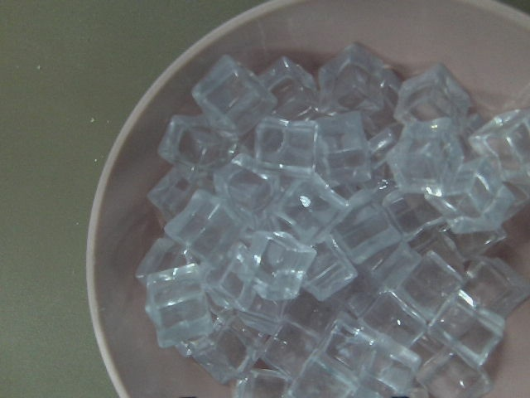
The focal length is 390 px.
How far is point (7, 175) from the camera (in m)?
0.26
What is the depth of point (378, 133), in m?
0.16
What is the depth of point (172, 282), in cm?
16.0
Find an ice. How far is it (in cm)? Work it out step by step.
Position in the image: (230, 95)
Opposite edges: (207, 74), (256, 123)
Size in pixels = √((256 − 207)² + (123 − 74)²) = 69 px
Real size ≈ 2.7 cm
Distance from the camera = focal length × real size / size in pixels = 390 × 2.7 / 69 = 15.3 cm
